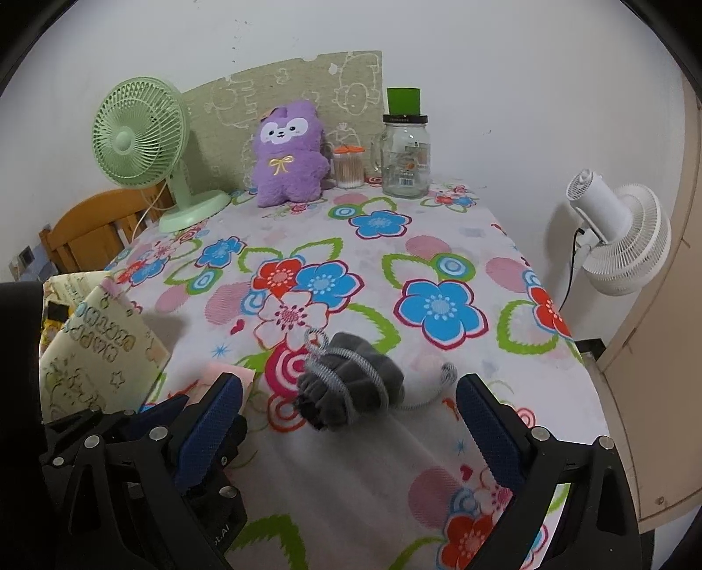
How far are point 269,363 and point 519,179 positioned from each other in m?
0.64

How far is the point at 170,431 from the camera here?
6.5 centimetres

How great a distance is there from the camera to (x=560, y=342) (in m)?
0.18

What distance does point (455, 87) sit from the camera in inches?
15.11

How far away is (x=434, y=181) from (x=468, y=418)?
1.636ft

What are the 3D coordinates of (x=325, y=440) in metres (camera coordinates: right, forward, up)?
(-0.014, 0.147, -0.084)

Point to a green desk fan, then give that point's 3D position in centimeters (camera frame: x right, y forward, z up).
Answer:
[141,145], at (-33.9, 28.6, 25.3)

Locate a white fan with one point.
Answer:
(623, 237)

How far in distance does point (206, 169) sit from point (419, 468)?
690mm

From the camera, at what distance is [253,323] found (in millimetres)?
227

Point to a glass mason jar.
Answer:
[406,154]

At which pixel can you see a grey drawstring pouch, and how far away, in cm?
(351, 384), 13.2 cm

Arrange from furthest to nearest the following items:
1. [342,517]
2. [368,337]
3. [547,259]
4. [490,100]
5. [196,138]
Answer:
[547,259], [196,138], [490,100], [368,337], [342,517]

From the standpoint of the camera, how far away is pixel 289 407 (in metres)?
0.17

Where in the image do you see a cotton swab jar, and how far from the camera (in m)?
(349, 167), 0.446 m

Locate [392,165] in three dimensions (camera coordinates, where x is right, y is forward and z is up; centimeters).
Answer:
(6.8, 38.9, 21.4)

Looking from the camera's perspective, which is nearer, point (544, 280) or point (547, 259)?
point (547, 259)

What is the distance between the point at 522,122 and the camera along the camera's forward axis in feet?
1.31

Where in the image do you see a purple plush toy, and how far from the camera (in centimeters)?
(288, 154), 39.9 centimeters

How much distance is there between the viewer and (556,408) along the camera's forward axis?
13.7 centimetres

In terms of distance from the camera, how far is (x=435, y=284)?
24.7cm

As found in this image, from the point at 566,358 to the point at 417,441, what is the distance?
0.471 ft

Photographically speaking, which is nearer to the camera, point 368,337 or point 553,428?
point 553,428
